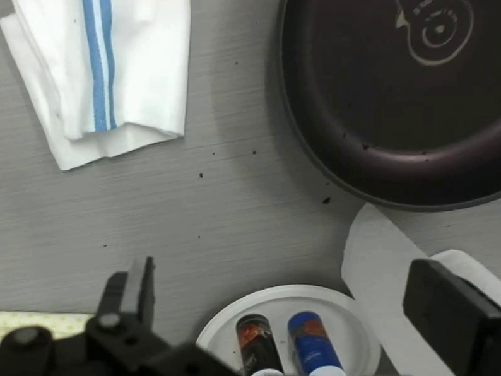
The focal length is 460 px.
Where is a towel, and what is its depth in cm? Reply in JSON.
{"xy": [99, 46], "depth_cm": 37.5}
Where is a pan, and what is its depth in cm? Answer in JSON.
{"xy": [438, 82], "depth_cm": 41.8}
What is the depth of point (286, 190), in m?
0.475
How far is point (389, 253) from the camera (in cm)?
42.2
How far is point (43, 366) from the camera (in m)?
0.096
